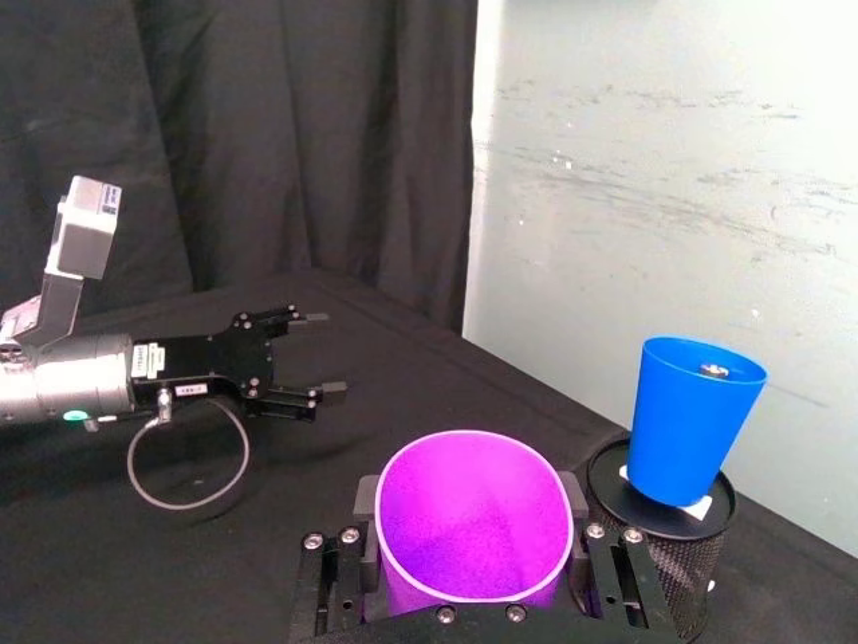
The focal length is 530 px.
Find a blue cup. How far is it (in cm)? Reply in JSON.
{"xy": [699, 388], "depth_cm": 26.3}
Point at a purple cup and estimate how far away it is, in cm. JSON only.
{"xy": [472, 506], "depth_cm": 16.5}
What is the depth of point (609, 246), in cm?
81.4
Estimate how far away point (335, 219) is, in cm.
89.9
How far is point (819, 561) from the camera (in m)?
0.38
